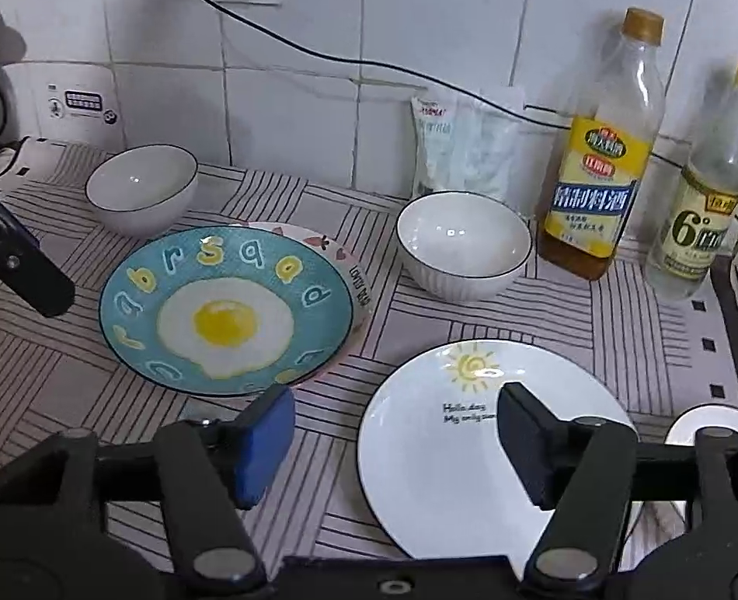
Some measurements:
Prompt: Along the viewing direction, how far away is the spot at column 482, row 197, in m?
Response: approx. 0.528 m

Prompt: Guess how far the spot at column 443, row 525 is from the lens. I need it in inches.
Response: approx. 14.1 in

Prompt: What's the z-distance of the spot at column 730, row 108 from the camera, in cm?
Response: approx. 41.1 cm

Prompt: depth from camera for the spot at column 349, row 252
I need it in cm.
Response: approx. 55.4 cm

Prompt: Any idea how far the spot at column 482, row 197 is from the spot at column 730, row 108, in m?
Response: approx. 0.247 m

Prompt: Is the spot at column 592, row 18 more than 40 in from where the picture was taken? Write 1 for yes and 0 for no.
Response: 0

